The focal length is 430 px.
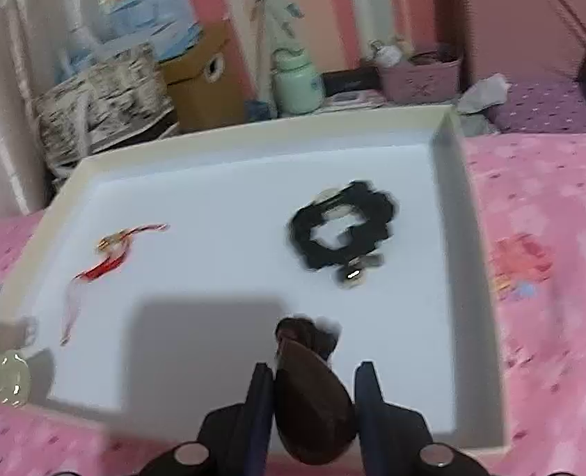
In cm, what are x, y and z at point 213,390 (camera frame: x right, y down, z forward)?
(-4.4, 8.2, 22.0)

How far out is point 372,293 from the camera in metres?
0.24

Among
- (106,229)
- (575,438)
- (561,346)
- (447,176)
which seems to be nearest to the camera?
(575,438)

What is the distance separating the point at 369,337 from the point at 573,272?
0.12m

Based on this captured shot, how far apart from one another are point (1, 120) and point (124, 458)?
53.9 centimetres

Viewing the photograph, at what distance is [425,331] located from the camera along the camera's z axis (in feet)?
0.70

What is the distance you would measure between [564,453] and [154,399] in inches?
8.50

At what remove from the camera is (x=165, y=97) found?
746mm

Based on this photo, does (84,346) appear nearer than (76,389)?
No

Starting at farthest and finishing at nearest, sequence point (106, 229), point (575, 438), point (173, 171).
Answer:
point (173, 171) → point (106, 229) → point (575, 438)

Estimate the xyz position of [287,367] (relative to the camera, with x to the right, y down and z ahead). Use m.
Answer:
(-0.002, 0.036, 0.116)

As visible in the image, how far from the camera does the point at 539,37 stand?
0.75m

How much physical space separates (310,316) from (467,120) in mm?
760

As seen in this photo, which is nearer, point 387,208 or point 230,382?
point 230,382

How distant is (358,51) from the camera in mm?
988

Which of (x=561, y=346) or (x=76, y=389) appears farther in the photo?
(x=76, y=389)

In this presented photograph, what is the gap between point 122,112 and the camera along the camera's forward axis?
67.1 cm

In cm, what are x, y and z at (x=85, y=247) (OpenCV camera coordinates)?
(-17.5, 0.6, 33.1)

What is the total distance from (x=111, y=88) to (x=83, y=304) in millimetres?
495

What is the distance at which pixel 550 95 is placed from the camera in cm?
75.7

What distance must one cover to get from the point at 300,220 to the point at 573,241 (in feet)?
0.56

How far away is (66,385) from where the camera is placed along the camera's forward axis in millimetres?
242

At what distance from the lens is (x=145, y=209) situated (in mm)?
344
